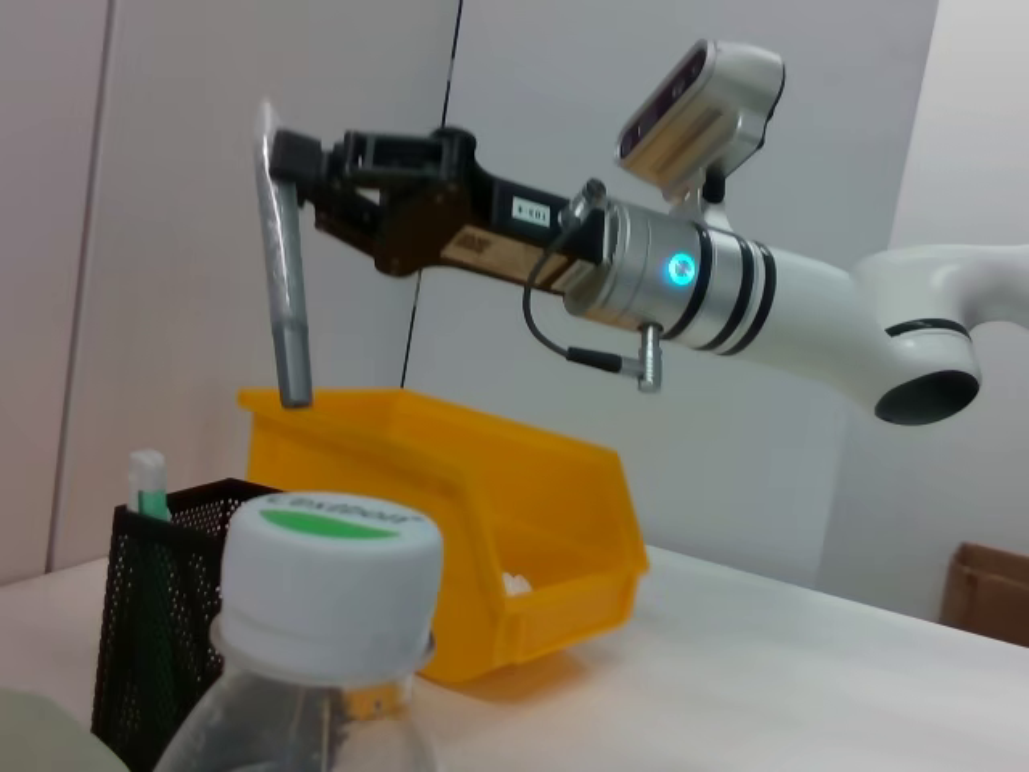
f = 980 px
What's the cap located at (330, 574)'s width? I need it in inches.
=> 1.1 in.
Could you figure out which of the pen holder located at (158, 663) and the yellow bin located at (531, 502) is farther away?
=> The yellow bin.
